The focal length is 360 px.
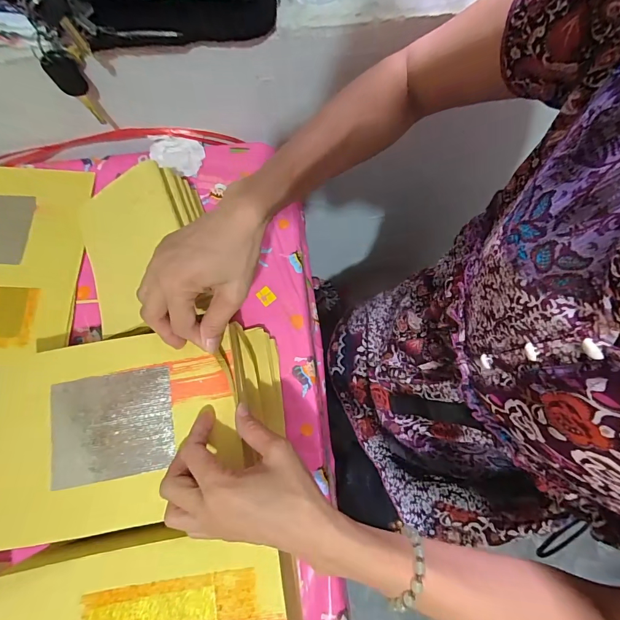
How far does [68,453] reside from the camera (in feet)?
1.03

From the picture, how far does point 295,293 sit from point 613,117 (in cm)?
31.4

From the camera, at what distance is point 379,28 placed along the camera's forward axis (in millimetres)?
370

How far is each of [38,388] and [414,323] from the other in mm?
408

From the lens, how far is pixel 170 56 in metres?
0.37

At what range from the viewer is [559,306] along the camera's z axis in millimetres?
224

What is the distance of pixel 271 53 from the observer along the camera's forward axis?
383 mm

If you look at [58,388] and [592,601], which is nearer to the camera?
[592,601]

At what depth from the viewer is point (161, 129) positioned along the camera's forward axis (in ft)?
1.51

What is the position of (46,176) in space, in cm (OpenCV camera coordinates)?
(-33.9, -17.2, 46.3)

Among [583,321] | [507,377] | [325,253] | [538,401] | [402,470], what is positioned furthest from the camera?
[325,253]

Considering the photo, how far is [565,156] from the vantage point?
0.21 meters

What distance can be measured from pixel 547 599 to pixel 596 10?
0.37 m

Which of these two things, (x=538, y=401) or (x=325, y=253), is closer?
(x=538, y=401)

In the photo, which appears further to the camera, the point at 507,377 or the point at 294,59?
the point at 294,59

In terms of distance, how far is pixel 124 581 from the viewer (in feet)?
0.97

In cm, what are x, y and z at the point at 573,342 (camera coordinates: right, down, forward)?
(16.0, 2.0, 21.8)

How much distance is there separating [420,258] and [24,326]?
85.5 centimetres

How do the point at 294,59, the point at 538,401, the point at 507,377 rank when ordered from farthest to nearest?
the point at 294,59 > the point at 507,377 > the point at 538,401

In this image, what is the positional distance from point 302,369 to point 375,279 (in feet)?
2.21

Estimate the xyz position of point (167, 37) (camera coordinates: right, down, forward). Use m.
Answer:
(-0.140, -0.267, 0.353)

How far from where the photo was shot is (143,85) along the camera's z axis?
403 millimetres

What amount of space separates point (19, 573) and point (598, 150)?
0.51 metres
